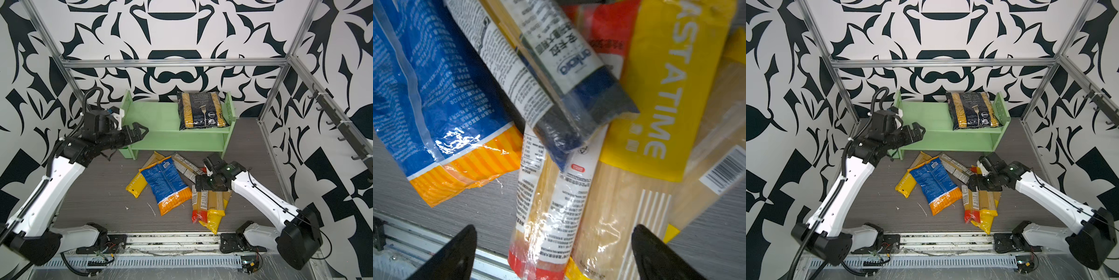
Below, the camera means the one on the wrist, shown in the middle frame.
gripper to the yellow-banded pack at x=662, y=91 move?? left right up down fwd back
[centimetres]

8.4 right, 6.0 up, 6.7 forward

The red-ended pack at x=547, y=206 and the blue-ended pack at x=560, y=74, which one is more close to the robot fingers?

red-ended pack

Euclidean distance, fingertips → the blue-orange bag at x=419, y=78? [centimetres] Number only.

19.6

